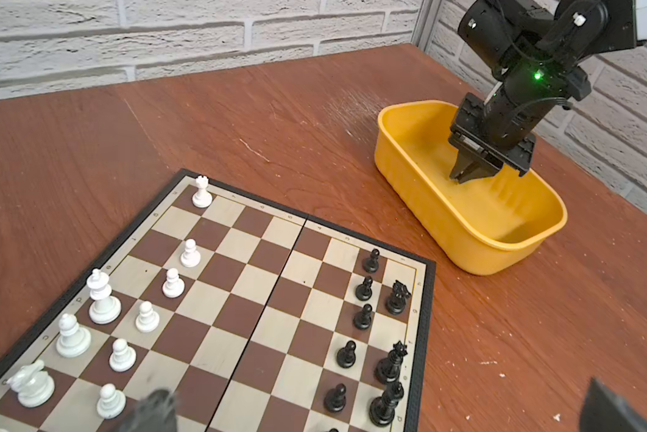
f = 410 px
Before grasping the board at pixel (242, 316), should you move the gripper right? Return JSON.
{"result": false}
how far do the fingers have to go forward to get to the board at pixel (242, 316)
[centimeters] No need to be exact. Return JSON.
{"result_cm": 20}
